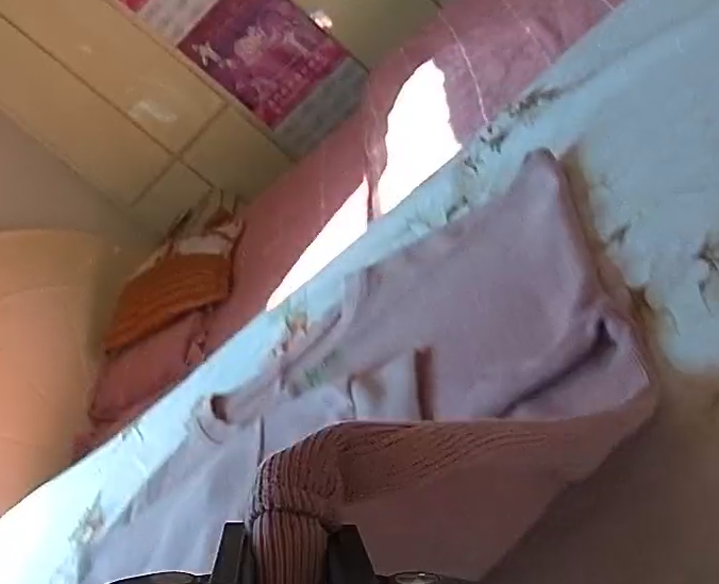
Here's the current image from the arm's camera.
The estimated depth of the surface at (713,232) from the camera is 360 millimeters.
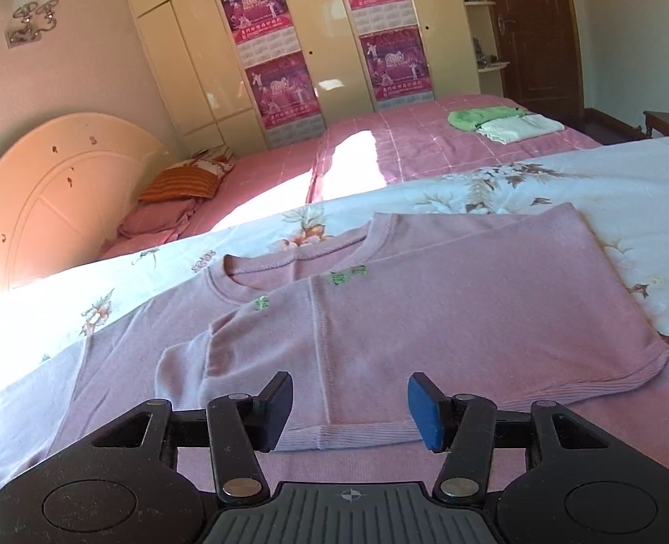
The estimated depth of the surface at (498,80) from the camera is 2341 millimeters.
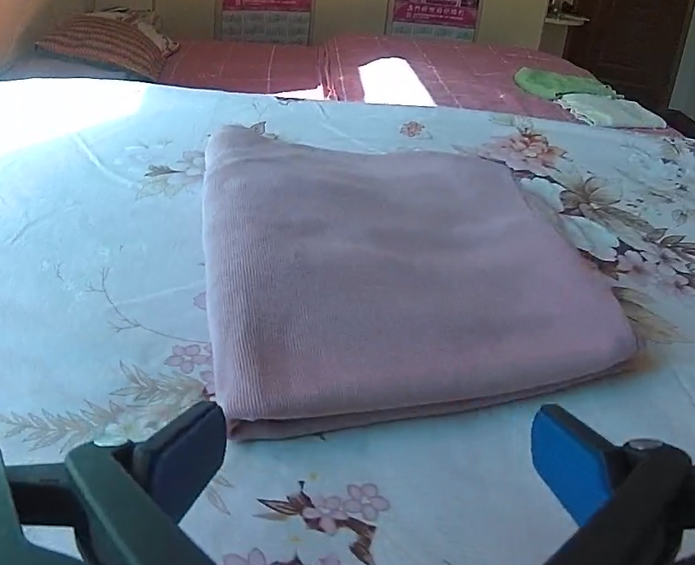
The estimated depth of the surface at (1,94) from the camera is 590 millimeters.
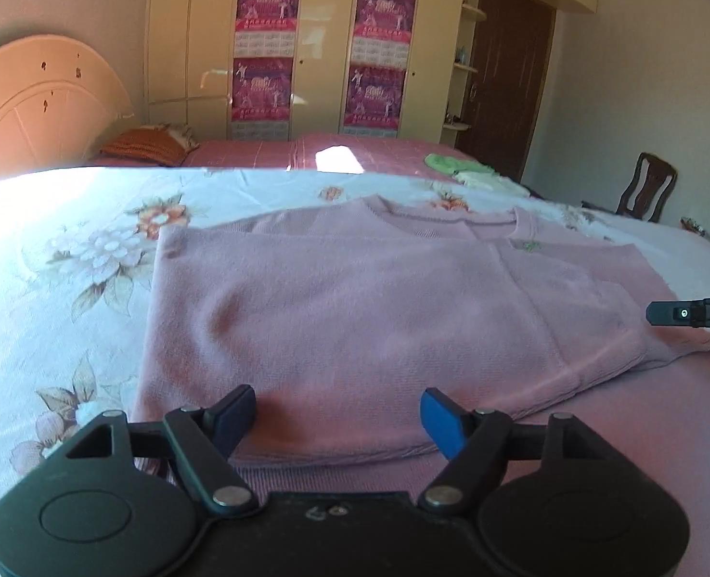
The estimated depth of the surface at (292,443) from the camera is 135 millimeters.
